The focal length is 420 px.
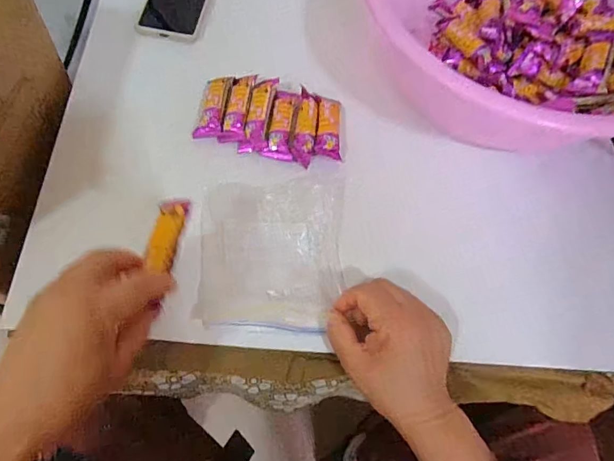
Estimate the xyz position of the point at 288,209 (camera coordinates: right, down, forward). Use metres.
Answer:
(-0.021, -0.020, 0.420)

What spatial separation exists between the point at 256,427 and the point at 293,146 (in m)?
0.586

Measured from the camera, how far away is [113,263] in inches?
10.72

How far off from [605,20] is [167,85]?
0.495 meters

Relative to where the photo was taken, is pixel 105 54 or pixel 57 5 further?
pixel 57 5

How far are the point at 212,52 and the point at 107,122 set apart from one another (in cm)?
15.4

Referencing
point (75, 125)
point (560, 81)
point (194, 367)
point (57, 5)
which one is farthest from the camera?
point (57, 5)

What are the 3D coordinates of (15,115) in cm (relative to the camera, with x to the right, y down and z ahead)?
(-28.3, -11.2, 37.5)

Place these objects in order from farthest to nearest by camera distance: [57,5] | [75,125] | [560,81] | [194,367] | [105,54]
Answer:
[57,5], [560,81], [105,54], [75,125], [194,367]

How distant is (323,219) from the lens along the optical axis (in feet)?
1.378

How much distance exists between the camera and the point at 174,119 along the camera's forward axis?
1.474 ft

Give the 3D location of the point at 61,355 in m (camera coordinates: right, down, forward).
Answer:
(-0.137, 0.070, 0.218)

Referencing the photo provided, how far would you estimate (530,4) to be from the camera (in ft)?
1.707

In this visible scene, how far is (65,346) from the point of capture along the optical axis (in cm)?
21.9

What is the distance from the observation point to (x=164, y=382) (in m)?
0.367

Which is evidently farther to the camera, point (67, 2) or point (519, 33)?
point (67, 2)

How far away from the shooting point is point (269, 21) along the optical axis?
1.733ft

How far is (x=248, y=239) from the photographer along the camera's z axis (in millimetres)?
405

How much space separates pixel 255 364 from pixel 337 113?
275mm

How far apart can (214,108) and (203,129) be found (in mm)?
26

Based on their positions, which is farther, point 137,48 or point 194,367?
point 137,48

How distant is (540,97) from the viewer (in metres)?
0.507

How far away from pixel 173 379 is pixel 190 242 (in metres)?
0.125
